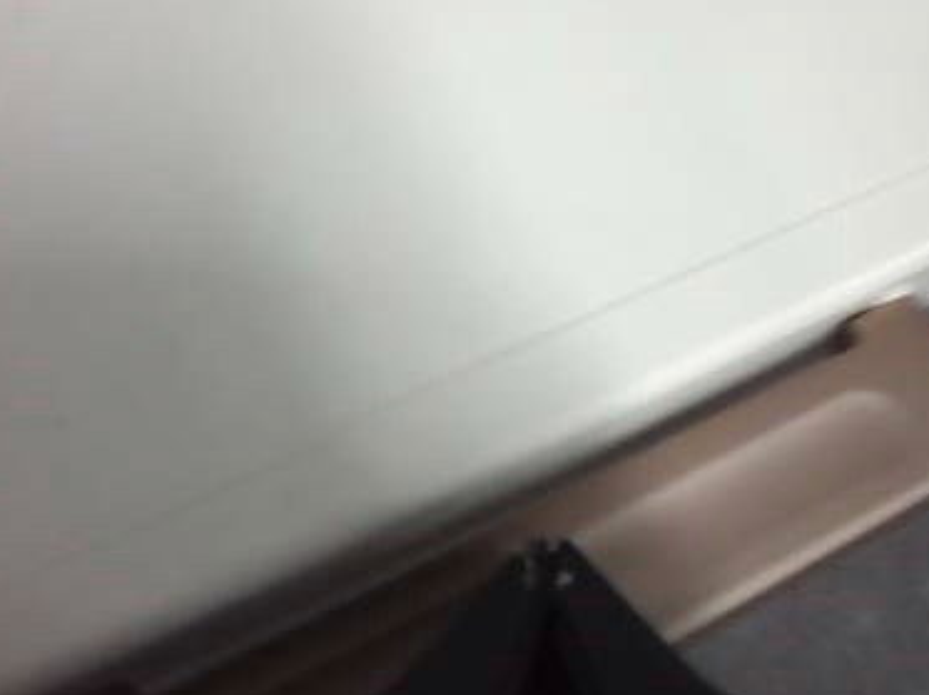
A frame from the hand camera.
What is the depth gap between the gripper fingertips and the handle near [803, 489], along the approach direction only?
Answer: 1.2 in
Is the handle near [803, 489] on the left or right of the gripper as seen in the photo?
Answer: Right
